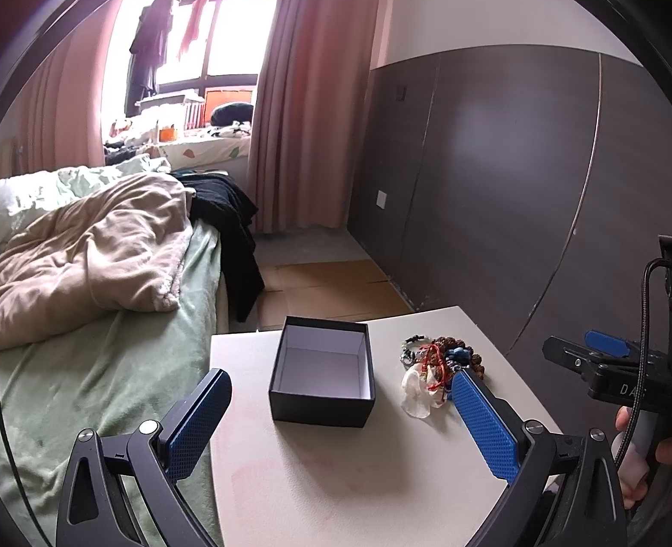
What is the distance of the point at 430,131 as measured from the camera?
38.82 inches

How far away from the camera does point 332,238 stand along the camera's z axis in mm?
1804

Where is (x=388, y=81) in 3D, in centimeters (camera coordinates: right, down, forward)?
(29.0, -111.1, 120.9)

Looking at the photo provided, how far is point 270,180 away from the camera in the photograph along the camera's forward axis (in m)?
1.477

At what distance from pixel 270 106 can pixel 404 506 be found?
1.653 metres

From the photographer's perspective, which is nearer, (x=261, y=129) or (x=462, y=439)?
(x=462, y=439)

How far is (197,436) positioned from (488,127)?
1.012 metres

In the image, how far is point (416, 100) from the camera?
3.363 ft

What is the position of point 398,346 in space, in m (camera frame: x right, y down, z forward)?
(0.094, 0.110, 0.381)

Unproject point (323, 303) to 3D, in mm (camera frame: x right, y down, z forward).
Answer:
(-57, 135, 1185)

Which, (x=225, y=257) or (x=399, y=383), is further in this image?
(x=225, y=257)

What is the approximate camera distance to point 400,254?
1.306 meters

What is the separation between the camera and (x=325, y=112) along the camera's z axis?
1.388 m

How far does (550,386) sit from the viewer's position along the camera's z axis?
0.521 meters

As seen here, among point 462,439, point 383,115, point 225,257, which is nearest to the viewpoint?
point 462,439

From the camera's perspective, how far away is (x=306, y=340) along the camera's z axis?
34.6 cm

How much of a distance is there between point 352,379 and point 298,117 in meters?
1.514

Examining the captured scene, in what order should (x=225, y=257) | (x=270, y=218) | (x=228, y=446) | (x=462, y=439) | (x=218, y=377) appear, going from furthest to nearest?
(x=270, y=218), (x=225, y=257), (x=462, y=439), (x=228, y=446), (x=218, y=377)

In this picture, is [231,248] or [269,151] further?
[269,151]

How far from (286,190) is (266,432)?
1.519 m

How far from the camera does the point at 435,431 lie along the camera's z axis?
10.21 inches

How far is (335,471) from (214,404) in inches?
8.00

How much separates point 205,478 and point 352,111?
5.666 ft
